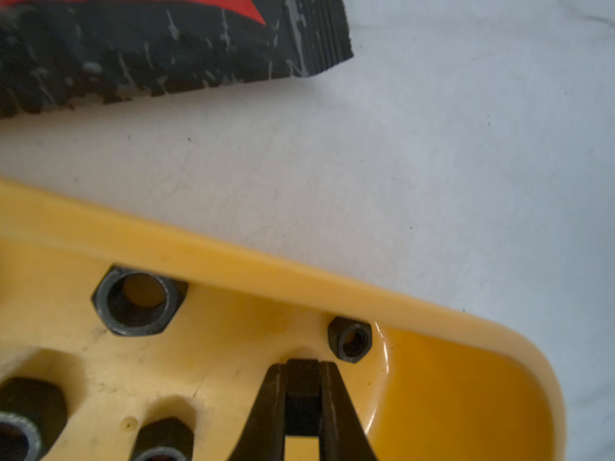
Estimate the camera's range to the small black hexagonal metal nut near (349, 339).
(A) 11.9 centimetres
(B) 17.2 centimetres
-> A
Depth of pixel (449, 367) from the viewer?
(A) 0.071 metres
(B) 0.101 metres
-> B
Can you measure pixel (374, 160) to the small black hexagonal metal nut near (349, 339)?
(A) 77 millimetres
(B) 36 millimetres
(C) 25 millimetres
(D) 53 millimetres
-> A
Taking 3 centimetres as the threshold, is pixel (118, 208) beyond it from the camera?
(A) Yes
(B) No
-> A
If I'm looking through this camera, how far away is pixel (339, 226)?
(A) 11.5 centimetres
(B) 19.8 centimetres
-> A
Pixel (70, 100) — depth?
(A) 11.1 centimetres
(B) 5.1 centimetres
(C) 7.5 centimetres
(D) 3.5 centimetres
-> C
